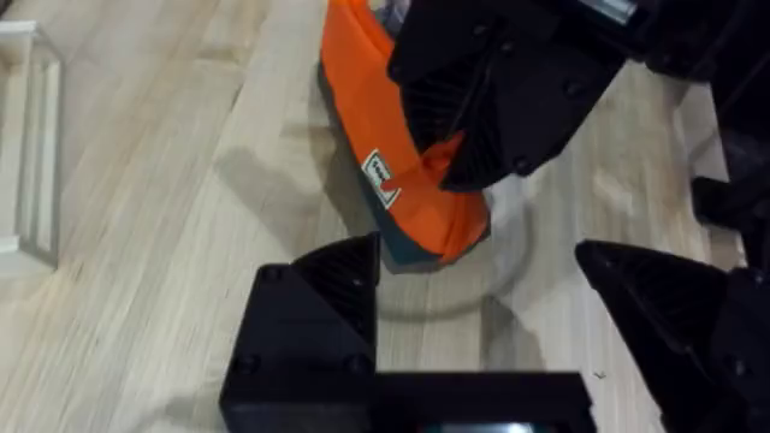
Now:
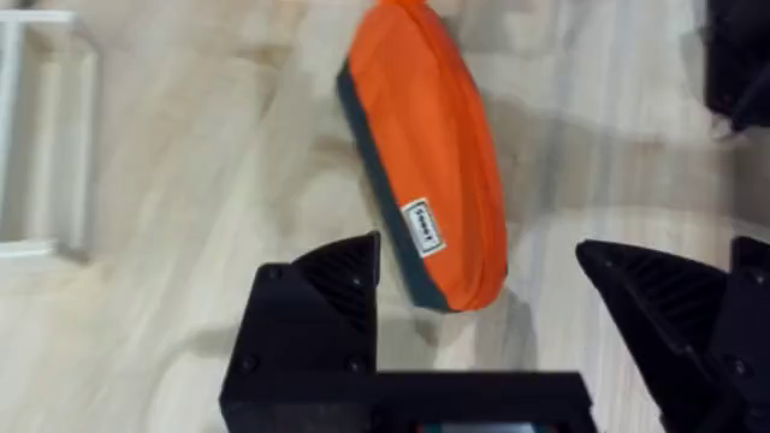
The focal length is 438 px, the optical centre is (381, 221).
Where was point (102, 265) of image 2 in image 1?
[73, 265]
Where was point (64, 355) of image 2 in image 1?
[34, 360]
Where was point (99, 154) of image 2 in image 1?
[65, 158]
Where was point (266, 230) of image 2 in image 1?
[242, 216]
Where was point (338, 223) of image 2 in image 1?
[315, 202]
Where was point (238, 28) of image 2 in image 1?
[200, 32]
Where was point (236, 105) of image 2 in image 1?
[203, 101]
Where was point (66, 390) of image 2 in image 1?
[38, 396]
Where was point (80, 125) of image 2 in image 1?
[44, 131]
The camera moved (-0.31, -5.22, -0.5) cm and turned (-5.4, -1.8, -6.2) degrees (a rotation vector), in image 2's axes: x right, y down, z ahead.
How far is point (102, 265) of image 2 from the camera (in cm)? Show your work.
Match in image 1: (73, 265)
Lens distortion: small
Corrected for the turn = (73, 265) rotated by (5.4, 1.8, 6.2) degrees = (93, 191)
Disparity in y = 191 - 265 = -74 px
Pixels from centre = 191 - 221 = -30 px
Depth = (focal length * move down - pixels from centre * move ahead) / disparity = (438 * (-5.22) - (-30) * (-0.5)) / (-74) = (-2286.36 - 15) / (-74) = -2301.36 / (-74) = 31.1 cm
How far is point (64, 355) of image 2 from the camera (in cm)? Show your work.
Match in image 1: (34, 360)
Lens distortion: small
Corrected for the turn = (34, 360) rotated by (5.4, 1.8, 6.2) degrees = (53, 278)
Disparity in y = 278 - 355 = -77 px
Pixels from centre = 278 - 221 = 57 px
Depth = (focal length * move down - pixels from centre * move ahead) / disparity = (438 * (-5.22) - 57 * (-0.5)) / (-77) = (-2286.36 - (-28.5)) / (-77) = -2257.86 / (-77) = 29.3 cm
